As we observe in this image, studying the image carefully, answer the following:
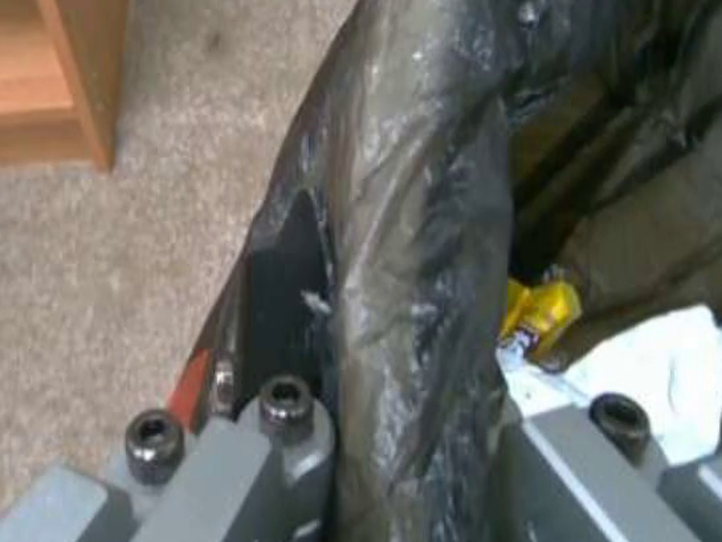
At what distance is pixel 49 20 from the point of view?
44.8cm

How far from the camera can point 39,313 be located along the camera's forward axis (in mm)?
499

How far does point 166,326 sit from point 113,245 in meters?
0.079

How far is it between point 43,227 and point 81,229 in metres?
0.036

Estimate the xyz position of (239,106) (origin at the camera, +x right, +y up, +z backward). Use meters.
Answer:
(-0.114, 0.115, -0.594)

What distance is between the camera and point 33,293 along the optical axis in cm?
50.5

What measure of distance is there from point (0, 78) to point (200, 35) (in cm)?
19.7

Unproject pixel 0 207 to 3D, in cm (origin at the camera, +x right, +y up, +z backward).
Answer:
(-32.1, 4.2, -53.5)

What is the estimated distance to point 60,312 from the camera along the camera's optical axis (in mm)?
501

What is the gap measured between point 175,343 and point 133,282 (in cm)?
5.8

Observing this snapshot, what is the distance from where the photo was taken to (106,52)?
21.81 inches

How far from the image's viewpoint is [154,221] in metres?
0.539

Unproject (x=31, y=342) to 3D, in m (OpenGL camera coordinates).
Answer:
(-0.265, -0.044, -0.489)

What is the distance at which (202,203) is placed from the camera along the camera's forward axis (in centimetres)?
54.9

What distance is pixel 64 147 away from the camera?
54.7 cm

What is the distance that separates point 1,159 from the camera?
54.5 cm

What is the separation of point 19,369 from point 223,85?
0.876 ft

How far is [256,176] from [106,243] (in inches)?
5.40
